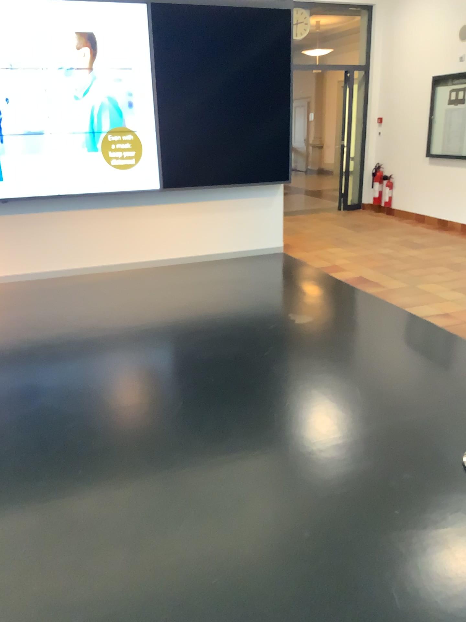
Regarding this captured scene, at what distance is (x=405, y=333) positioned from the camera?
154 inches

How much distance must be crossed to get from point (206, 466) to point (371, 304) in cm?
263

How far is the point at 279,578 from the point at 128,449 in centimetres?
104

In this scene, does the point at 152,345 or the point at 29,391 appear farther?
the point at 152,345

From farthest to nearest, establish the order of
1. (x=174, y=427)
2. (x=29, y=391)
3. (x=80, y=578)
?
(x=29, y=391)
(x=174, y=427)
(x=80, y=578)

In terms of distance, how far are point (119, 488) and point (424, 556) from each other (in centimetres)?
127

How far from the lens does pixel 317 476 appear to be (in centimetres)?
235

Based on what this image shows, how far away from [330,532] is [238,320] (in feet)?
7.82

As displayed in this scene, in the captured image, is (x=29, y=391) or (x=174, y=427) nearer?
(x=174, y=427)

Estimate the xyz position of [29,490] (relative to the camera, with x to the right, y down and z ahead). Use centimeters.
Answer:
(-90, 83, 230)

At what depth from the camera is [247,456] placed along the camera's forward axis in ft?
8.21

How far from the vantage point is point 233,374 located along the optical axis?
334 cm

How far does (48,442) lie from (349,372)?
6.03 ft

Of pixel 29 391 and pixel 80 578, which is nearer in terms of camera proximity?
pixel 80 578

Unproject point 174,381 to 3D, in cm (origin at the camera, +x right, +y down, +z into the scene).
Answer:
(-36, 49, 327)

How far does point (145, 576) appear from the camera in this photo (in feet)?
6.08

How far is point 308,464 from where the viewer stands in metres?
2.44

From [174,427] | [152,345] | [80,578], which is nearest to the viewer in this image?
[80,578]

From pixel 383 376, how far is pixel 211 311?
173 cm

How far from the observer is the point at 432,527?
6.69 ft

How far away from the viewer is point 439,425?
2725mm

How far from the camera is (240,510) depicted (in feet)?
7.05

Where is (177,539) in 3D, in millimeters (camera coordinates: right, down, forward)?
(-212, 907, 2008)
